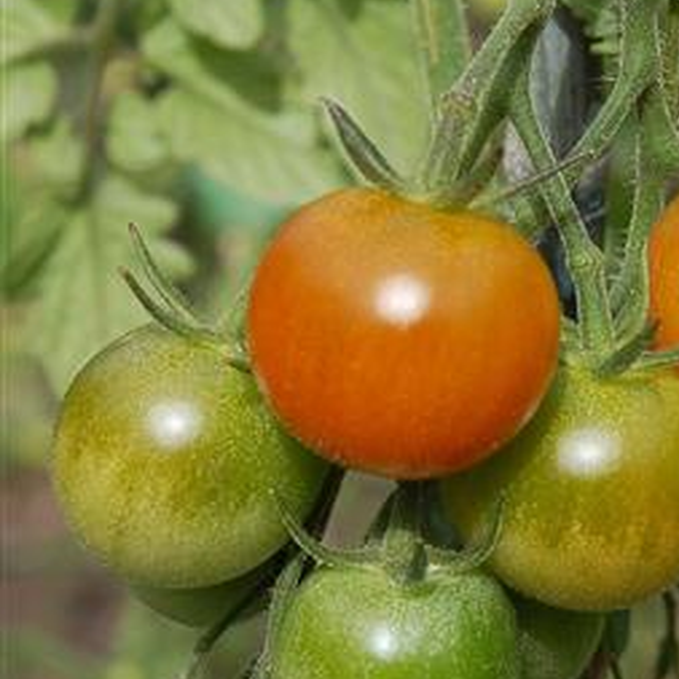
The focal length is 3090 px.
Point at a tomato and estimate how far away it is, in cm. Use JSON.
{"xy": [401, 334], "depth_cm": 48.2}
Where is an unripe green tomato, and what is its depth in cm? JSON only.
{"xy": [175, 465], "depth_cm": 51.8}
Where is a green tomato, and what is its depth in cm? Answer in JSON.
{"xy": [602, 492], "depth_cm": 50.4}
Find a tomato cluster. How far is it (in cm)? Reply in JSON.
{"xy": [626, 436], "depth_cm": 50.4}
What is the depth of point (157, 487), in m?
0.518
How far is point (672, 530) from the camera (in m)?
0.508
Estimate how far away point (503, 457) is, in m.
0.510
